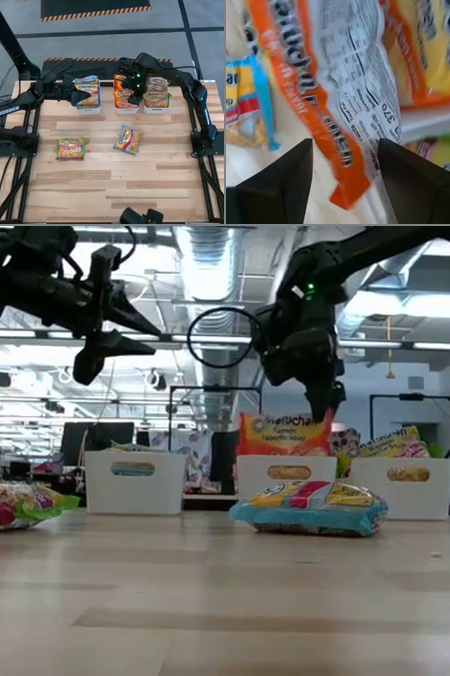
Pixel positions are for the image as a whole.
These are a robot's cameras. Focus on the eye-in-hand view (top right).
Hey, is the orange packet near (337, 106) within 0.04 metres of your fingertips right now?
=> yes
